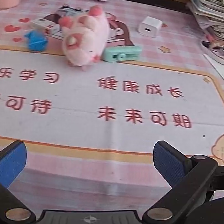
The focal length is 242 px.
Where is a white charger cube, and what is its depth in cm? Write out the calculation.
Location: (149, 26)
Opposite edges: (139, 23), (160, 30)
Size in pixels = √((160 − 139)² + (30 − 23)²) = 22 px
True size ≈ 4.7 cm
Distance from the camera = focal length × true size / size in pixels = 242 × 4.7 / 22 = 51.7 cm
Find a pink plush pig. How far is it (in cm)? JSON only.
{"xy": [85, 38], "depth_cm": 35.5}
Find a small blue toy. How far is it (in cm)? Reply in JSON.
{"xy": [35, 40], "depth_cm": 40.3}
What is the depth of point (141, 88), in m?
0.367
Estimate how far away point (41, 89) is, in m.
0.339
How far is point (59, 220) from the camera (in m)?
0.054
